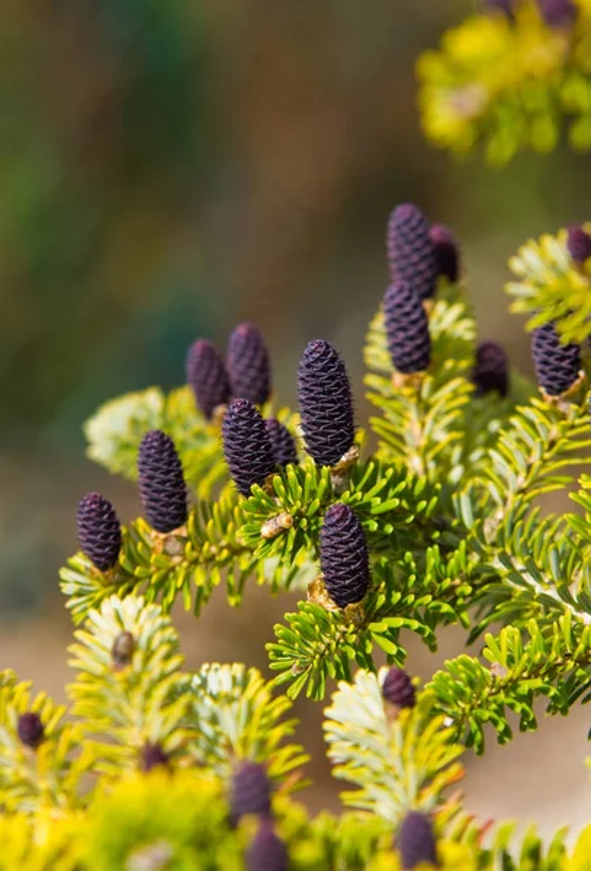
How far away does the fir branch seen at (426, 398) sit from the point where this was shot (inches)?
~24.2 inches

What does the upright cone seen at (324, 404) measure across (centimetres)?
~1.9 centimetres

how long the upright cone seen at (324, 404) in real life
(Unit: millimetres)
~45 millimetres

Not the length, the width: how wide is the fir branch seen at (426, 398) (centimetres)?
~4.4 centimetres

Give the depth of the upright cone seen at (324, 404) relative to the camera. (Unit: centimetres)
~50.9 centimetres

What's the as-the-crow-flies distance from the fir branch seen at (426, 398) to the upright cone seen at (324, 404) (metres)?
~0.116 metres

